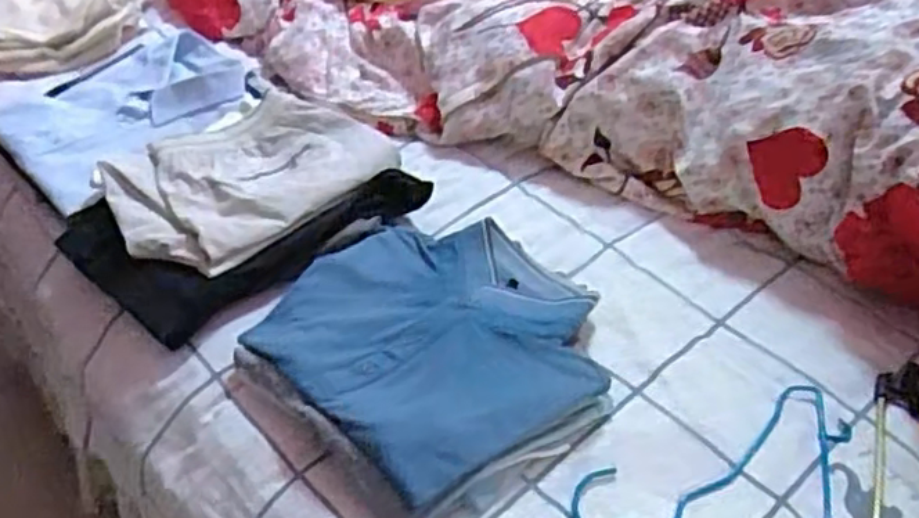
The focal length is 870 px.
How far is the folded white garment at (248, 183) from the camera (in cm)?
100.2
